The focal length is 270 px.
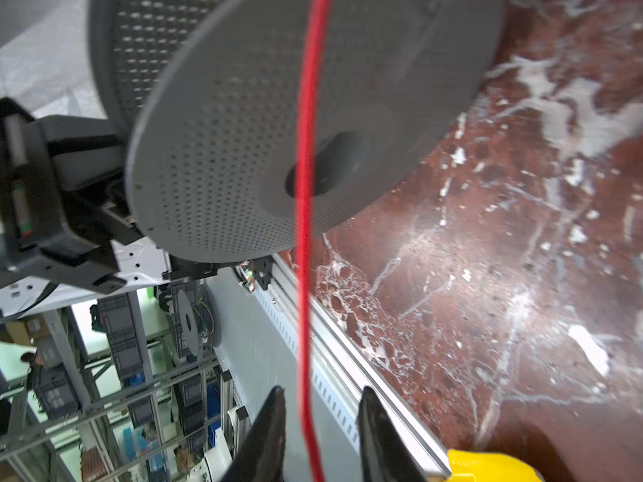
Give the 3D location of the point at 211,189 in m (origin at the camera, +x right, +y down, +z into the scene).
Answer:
(-0.046, -0.020, 0.112)

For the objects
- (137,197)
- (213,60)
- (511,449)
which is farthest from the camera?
(511,449)

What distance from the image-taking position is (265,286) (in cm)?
48.8

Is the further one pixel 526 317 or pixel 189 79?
pixel 526 317

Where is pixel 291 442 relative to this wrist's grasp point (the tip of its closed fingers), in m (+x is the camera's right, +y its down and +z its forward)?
(-0.055, 0.308, 0.420)

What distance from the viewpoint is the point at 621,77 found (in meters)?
0.13

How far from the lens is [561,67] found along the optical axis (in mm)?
149

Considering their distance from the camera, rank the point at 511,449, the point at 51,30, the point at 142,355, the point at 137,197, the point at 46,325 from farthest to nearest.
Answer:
the point at 142,355
the point at 46,325
the point at 51,30
the point at 511,449
the point at 137,197

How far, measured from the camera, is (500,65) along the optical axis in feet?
0.56

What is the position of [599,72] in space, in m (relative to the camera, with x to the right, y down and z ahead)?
(0.139, -0.079, 0.139)

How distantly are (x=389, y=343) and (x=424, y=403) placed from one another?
0.06 m

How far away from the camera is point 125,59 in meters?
0.12

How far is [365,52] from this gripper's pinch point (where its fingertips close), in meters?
0.11

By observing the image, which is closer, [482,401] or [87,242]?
[87,242]

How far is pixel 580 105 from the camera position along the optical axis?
14.5 cm

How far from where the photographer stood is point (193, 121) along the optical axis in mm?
84

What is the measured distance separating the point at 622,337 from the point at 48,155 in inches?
12.26

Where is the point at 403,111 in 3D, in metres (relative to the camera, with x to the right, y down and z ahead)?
(0.042, -0.062, 0.141)

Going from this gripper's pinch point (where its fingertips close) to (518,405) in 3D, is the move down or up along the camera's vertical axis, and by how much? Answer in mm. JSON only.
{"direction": "down", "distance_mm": 57}

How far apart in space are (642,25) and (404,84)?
0.11 meters

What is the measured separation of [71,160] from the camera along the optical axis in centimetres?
13.8

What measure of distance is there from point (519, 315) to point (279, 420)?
0.584 ft

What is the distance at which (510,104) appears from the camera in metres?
0.17

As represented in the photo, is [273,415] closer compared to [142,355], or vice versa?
[273,415]

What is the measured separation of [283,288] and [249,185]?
1.118 feet

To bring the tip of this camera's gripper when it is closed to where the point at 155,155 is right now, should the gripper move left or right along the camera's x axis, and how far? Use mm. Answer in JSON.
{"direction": "left", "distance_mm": 52}

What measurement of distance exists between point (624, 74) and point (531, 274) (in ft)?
0.34
